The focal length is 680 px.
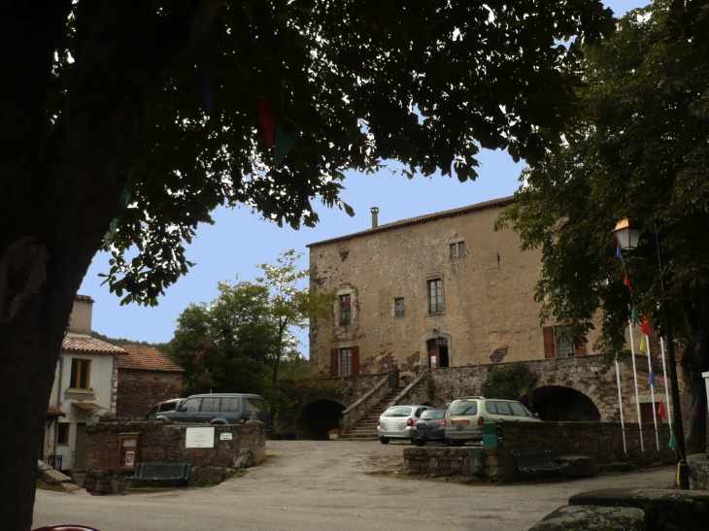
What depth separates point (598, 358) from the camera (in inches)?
1007

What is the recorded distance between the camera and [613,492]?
140 inches

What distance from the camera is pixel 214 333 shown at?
3444 centimetres

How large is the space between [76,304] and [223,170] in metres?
26.7

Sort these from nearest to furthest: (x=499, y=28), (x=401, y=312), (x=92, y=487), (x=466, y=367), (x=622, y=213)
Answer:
(x=499, y=28) < (x=622, y=213) < (x=92, y=487) < (x=466, y=367) < (x=401, y=312)

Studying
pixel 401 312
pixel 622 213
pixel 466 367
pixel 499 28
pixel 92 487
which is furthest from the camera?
pixel 401 312

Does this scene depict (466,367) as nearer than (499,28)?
No

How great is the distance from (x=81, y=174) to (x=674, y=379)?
9.14 metres

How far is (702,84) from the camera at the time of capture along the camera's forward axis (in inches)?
501

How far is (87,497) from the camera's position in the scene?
42.7 feet

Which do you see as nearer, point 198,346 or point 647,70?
point 647,70

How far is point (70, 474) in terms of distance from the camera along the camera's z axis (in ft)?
90.5

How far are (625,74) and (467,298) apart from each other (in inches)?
810

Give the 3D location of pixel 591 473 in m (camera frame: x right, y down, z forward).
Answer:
(5.28, 4.63, 15.23)

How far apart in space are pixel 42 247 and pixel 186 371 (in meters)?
32.2

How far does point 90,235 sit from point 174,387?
31.4m

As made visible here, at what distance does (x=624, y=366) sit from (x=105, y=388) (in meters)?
21.8

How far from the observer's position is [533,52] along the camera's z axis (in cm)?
662

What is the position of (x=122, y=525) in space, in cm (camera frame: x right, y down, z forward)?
(-289, 324, 852)

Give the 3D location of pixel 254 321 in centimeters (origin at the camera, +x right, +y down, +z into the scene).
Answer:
(-514, 291, 3534)

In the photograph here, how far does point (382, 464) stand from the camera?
16594mm

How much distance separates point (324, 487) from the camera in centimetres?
1365

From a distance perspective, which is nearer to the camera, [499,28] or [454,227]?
[499,28]
